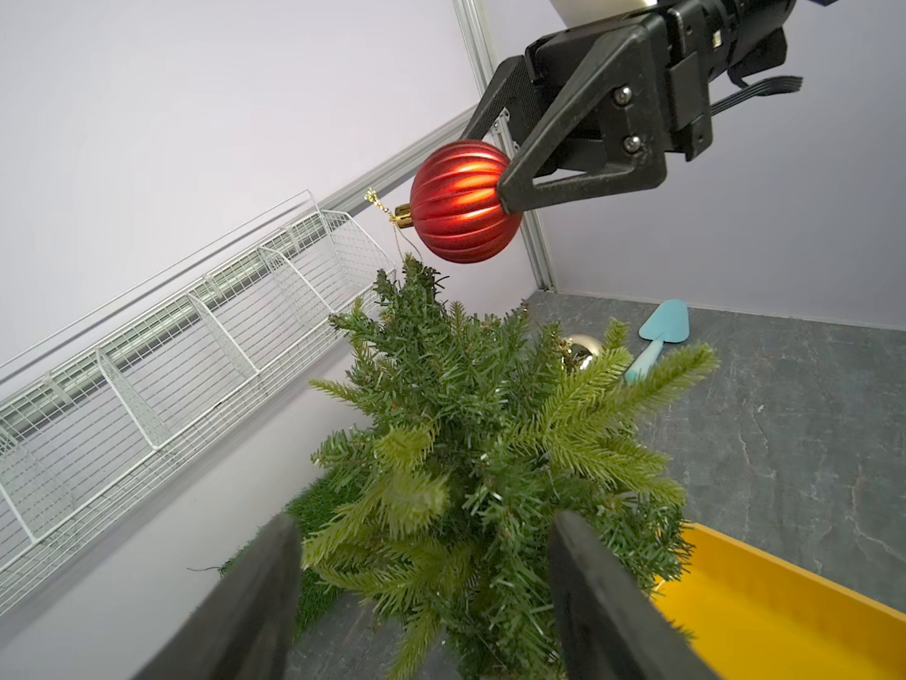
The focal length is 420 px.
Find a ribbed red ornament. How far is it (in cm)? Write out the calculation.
Position in the image: (466, 226)
Opposite edges: (410, 214), (496, 195)
Size in the image = √((496 − 410)² + (214 − 195)²) = 88 px
Physical size ≈ 4.0 cm
Distance from the camera = focal length × physical size ÷ size in the image = 420 × 4.0 ÷ 88 = 19.1 cm
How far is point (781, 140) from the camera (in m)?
0.564
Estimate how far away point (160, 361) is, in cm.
54.7
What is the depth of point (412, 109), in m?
0.745
